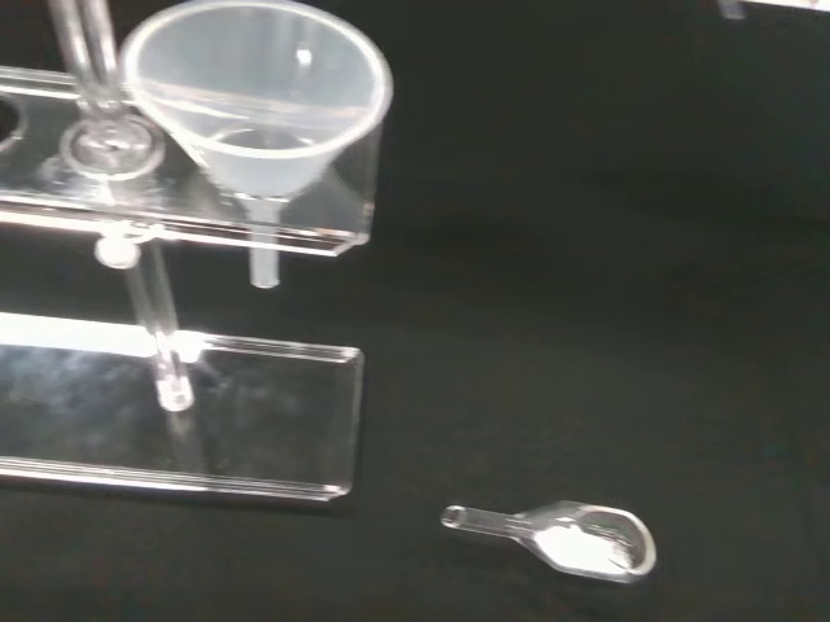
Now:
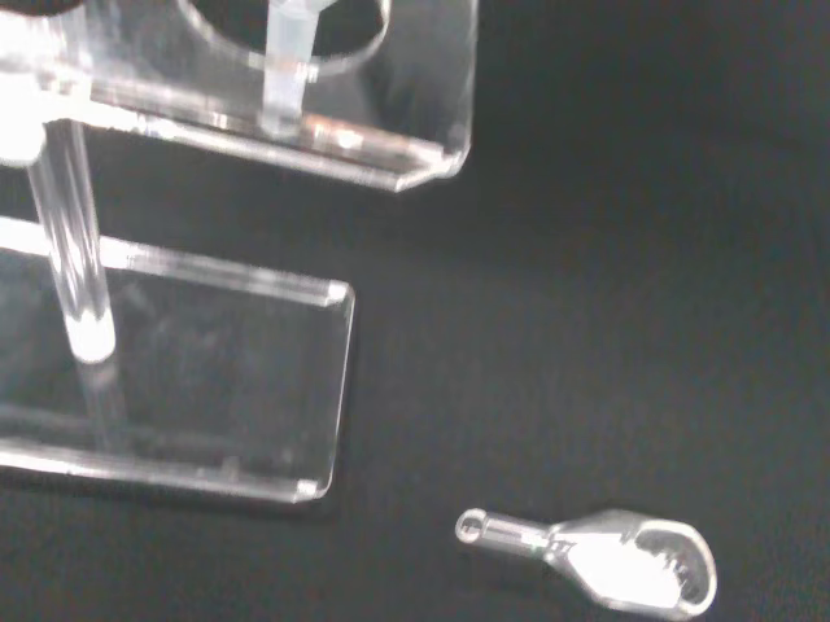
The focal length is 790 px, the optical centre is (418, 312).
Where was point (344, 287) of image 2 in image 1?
[355, 349]
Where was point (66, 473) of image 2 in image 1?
[161, 488]
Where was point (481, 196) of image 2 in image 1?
[464, 273]
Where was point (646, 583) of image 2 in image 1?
[596, 555]
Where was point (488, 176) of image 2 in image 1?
[469, 258]
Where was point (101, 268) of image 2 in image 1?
[178, 340]
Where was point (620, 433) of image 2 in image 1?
[578, 444]
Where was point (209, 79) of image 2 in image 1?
[224, 211]
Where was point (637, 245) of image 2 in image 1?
[593, 300]
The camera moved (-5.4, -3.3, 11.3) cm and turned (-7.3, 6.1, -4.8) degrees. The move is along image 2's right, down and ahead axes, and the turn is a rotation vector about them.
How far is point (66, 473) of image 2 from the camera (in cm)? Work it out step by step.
Match in image 1: (161, 488)
Lens distortion: small
With the camera's turn undone = (161, 488) rotated by (7.3, -6.1, 4.8) degrees = (60, 364)
Shift in y = 364 - 473 = -109 px
Pixels from centre = 364 - 312 = 52 px
Depth = (focal length × move down - pixels from centre × move ahead) / shift = (790 × (-3.3) - 52 × 11.3) / (-109) = (-2607 - 587.6) / (-109) = -3194.6 / (-109) = 29.3 cm
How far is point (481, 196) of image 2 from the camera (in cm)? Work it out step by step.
Match in image 1: (464, 273)
Lens distortion: small
With the camera's turn undone = (464, 273) rotated by (7.3, -6.1, 4.8) degrees = (387, 172)
Shift in x = 387 - 481 = -94 px
Pixels from centre = 387 - 418 = -31 px
Depth = (focal length × move right - pixels from centre × move ahead) / shift = (790 × (-5.4) - (-31) × 11.3) / (-94) = (-4266 - (-350.3)) / (-94) = -3915.7 / (-94) = 41.7 cm
